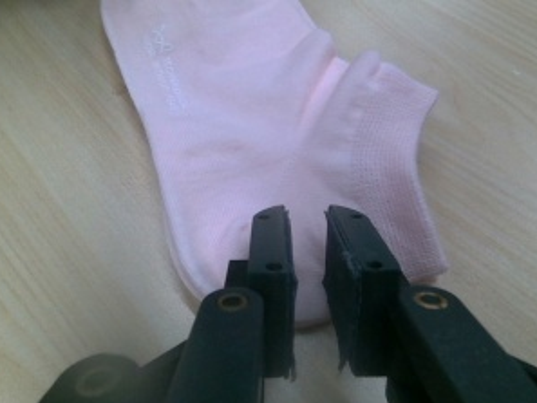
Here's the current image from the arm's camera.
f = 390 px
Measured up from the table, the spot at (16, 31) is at 0 in.
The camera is 4 in above the table.
